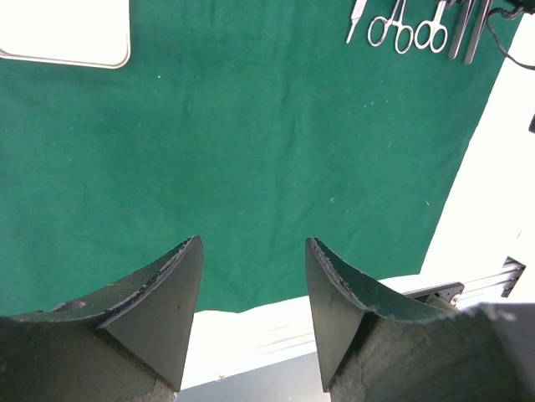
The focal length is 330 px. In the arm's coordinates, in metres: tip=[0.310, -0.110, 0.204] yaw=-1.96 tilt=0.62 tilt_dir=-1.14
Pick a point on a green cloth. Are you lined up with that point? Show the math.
Green cloth: pixel (253, 133)
Going straight down, the gripper lands at: (174, 143)
Offset right in the image ≈ 0.079 m
Offset up in the image ≈ 0.001 m
Image right, in the arm's axes = (cos(yaw), sin(yaw)) = (cos(-1.96), sin(-1.96)) = (-0.379, -0.925)
Image up, in the arm's axes = (-sin(yaw), cos(yaw)) = (0.925, -0.379)
Move = offset right * image right + offset up * image up = 0.079 * (-0.379, -0.925) + 0.001 * (0.925, -0.379) = (-0.029, -0.073) m
New position = tip + move = (0.310, -0.110) + (-0.029, -0.073) = (0.281, -0.183) m
Distance to move = sqrt((-0.029)^2 + (-0.073)^2) = 0.079 m
Lined up (within 0.02 m)? 0.079 >= 0.02, so no
